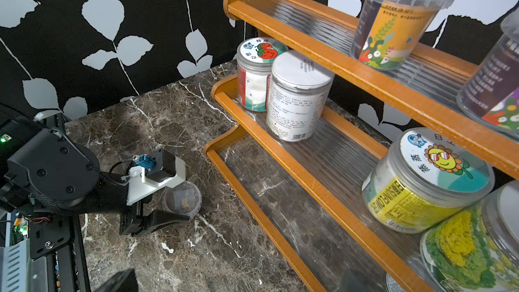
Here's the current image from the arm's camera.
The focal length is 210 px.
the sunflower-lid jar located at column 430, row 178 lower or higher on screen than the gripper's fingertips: Higher
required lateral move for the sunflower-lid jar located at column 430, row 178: Right
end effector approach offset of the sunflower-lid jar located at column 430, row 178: 110 millimetres
